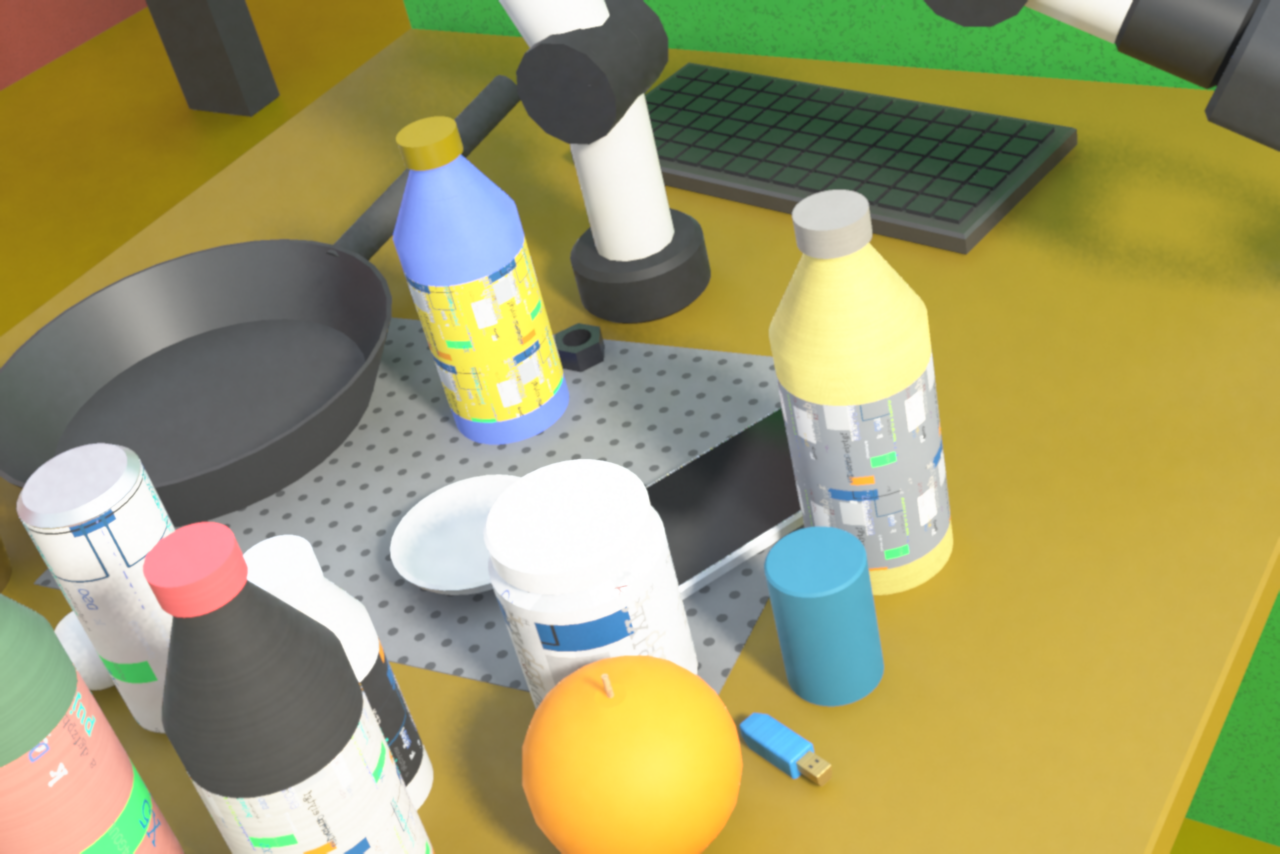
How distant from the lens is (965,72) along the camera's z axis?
3.574 feet

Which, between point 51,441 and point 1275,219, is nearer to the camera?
point 1275,219

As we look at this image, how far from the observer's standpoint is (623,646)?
64.8 cm

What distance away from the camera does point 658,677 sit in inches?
23.86

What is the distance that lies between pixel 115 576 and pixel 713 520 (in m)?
0.269

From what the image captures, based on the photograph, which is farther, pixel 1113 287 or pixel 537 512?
pixel 1113 287

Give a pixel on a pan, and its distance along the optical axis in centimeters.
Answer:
(220, 359), 98.3 centimeters

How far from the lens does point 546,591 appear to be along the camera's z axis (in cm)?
63.1

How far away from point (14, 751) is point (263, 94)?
2.692 metres

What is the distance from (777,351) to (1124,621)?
0.185 meters

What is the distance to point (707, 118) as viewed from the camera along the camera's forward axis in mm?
1075

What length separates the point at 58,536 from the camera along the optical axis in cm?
66.5

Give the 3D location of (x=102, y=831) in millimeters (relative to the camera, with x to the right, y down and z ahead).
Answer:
(-199, 150, 604)

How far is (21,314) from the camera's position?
265.7 centimetres

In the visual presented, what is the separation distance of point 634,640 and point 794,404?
0.118 meters

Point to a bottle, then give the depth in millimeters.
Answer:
(271, 712), 525 millimeters

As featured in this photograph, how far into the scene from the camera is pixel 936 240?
0.924m

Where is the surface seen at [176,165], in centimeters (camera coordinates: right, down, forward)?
(-85.1, -48.0, 299.0)

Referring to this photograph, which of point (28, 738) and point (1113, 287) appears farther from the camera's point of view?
point (1113, 287)
